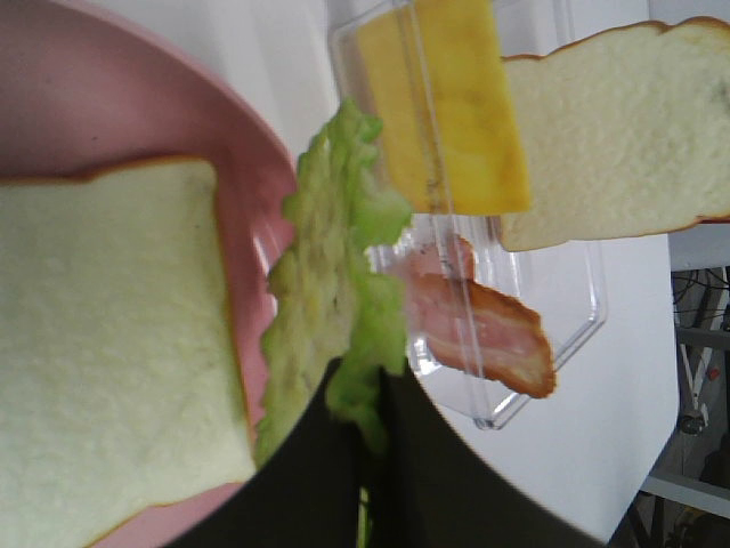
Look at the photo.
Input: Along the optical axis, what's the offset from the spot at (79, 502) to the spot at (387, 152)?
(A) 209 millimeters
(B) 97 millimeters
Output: B
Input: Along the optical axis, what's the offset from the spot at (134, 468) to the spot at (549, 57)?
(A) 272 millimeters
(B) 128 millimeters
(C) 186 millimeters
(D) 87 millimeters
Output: B
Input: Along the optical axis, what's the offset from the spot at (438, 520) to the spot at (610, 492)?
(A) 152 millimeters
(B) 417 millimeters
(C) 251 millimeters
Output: B
